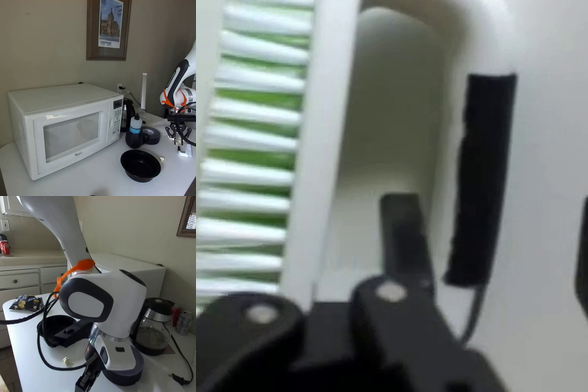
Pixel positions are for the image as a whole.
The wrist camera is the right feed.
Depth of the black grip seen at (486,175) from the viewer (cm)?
19.2 centimetres.
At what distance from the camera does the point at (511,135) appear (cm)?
Depth: 19.4 centimetres.
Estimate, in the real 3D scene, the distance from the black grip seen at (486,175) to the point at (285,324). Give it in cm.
~8.6 centimetres
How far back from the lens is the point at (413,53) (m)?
The point at (413,53) sits about 0.207 metres away.
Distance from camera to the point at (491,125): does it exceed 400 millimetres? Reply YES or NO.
NO
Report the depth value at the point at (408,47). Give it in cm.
Its depth is about 20.7 centimetres.
